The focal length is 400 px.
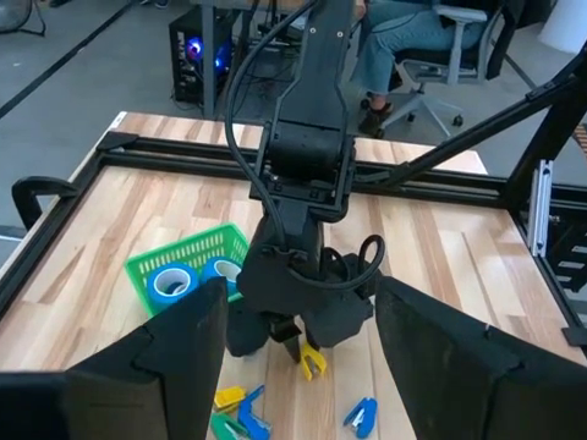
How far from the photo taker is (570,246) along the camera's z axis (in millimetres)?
760

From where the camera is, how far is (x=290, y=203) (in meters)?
0.319

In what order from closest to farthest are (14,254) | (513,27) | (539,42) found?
(14,254)
(513,27)
(539,42)

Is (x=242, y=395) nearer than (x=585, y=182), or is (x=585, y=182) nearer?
(x=242, y=395)

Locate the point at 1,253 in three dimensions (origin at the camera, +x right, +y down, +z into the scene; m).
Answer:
(-1.187, 0.137, 1.522)

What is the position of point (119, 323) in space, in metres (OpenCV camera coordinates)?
(-0.212, 0.126, 0.467)

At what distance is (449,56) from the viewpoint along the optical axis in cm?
215.7

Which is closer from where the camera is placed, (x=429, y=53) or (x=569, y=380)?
(x=569, y=380)

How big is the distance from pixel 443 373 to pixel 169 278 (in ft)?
1.430

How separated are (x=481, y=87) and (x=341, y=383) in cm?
327.7

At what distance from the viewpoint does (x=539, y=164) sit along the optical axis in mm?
653

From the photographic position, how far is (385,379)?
1.504 ft

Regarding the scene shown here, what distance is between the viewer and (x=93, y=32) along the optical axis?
3.293 meters

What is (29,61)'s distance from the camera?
279.3cm

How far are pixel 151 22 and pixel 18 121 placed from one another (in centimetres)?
186.9

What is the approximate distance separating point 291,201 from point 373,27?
1977mm

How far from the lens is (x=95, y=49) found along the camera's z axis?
3047 millimetres
